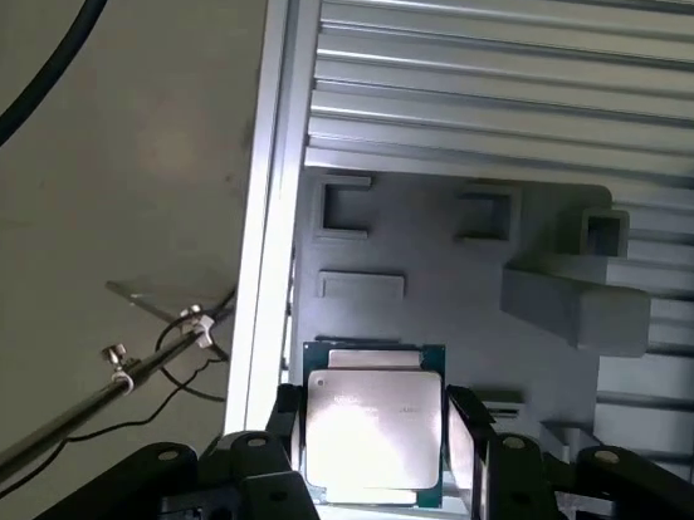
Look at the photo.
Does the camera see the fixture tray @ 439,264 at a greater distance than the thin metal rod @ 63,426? No.
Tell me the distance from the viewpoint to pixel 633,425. 35.4 cm.
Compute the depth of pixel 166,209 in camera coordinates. 119.2 cm.
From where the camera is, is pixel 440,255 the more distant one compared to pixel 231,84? No.
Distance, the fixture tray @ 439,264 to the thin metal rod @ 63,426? 33.2 cm.
